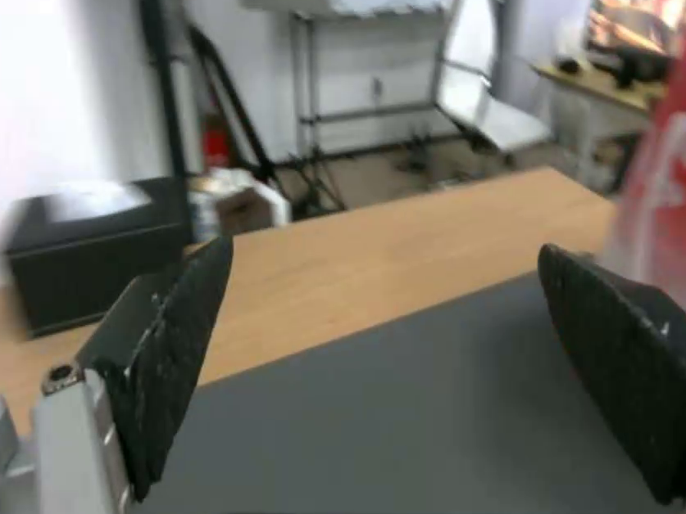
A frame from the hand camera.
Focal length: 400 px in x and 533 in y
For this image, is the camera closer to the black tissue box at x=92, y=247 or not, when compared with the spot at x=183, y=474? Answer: no
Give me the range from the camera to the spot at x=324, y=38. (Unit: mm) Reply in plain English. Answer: The camera is 2902 mm from the spot at x=324, y=38.
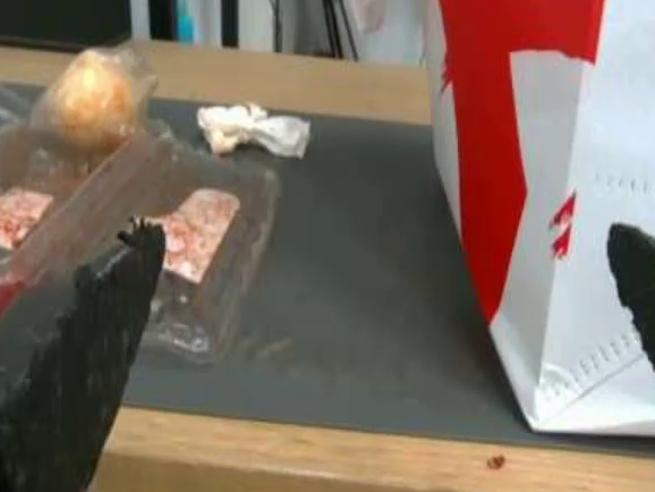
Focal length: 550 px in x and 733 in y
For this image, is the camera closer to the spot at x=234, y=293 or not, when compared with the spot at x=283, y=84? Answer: yes
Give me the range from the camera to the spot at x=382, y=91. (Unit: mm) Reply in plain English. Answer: The camera is 729 mm from the spot at x=382, y=91.
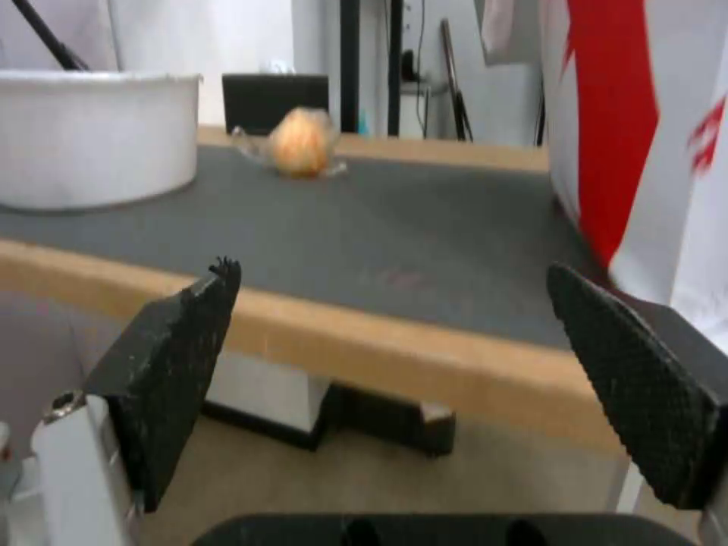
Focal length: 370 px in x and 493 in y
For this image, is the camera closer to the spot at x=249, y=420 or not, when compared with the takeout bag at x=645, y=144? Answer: no
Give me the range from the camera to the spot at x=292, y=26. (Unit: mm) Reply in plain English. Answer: The camera is 862 mm from the spot at x=292, y=26.
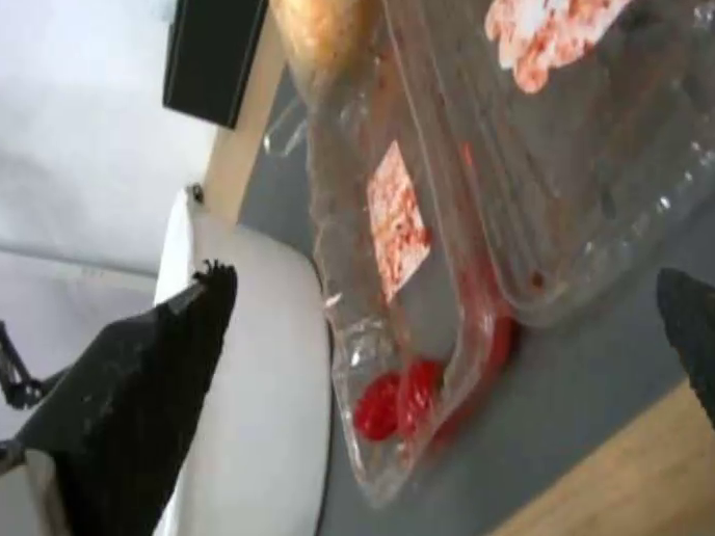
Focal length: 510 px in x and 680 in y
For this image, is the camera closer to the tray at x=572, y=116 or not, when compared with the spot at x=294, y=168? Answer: yes
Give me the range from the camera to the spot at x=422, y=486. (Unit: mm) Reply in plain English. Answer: The camera is 241 mm from the spot at x=422, y=486.
